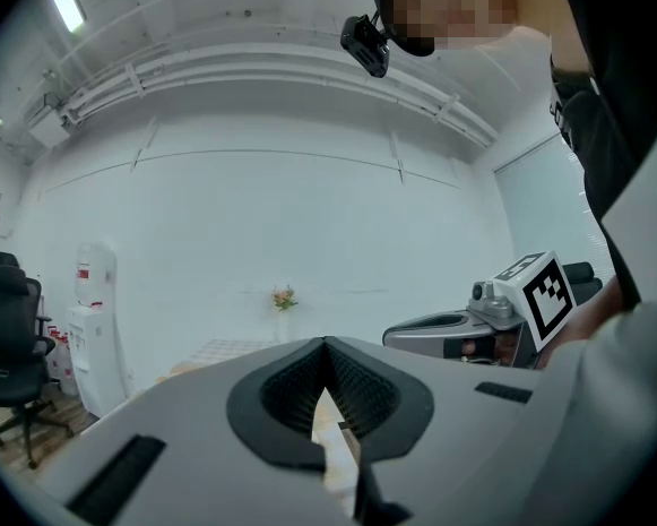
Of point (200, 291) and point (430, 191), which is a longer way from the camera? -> point (430, 191)
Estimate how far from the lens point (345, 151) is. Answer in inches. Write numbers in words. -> fifty-one inches
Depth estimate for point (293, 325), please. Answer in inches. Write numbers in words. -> forty-one inches
